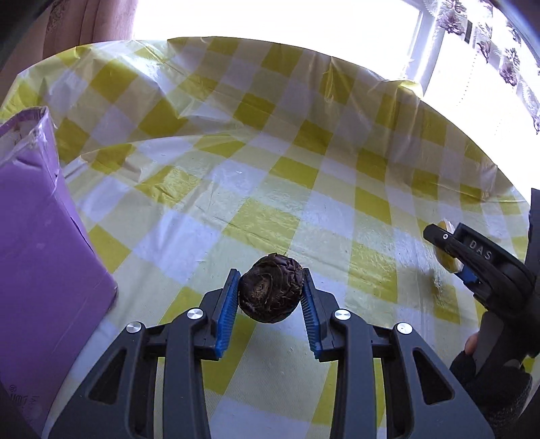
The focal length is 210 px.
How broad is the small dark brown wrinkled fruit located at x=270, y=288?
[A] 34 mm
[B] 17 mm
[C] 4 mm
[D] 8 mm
[A] 34 mm
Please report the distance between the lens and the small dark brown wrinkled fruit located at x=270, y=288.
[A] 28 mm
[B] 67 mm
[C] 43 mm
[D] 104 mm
[D] 104 mm
